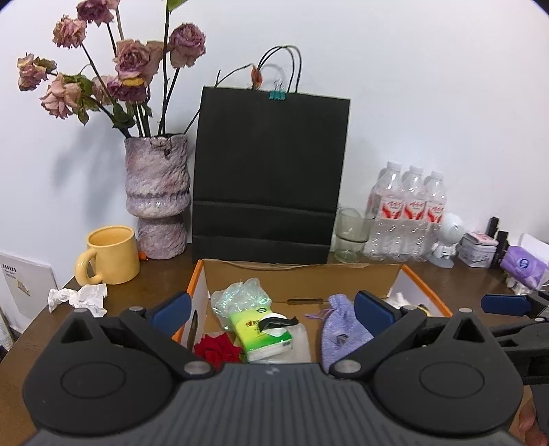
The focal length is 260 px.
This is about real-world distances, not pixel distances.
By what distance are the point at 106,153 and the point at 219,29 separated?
38.8 centimetres

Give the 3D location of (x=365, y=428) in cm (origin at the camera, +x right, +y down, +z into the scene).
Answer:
(1.8, 4.0, 3.7)

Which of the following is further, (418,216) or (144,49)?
(418,216)

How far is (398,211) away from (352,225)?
114mm

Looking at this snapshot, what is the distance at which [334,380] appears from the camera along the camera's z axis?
54 mm

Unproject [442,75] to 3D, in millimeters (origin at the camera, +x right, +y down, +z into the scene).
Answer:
(419, -383, 445)

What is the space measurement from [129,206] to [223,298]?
0.278 metres

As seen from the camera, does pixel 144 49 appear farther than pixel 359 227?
No

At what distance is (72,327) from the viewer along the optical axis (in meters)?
0.066

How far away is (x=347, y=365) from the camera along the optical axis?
0.060 m

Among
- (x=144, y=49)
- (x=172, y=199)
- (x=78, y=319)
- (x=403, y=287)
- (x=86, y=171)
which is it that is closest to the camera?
(x=78, y=319)

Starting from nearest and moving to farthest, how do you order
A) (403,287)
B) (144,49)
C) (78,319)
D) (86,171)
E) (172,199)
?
(78,319) < (144,49) < (403,287) < (172,199) < (86,171)

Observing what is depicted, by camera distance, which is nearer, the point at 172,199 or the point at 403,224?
the point at 172,199

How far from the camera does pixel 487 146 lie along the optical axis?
1.669ft

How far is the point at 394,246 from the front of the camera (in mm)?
562

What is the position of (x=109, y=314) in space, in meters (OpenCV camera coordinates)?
(-0.248, 0.128, 0.317)

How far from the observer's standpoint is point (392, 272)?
40.1cm

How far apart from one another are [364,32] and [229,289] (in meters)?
0.584

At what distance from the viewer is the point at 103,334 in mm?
65

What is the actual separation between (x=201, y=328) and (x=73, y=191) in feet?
1.794

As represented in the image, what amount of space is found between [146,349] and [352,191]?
0.555 meters

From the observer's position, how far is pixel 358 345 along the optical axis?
0.876ft

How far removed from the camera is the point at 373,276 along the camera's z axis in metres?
0.398
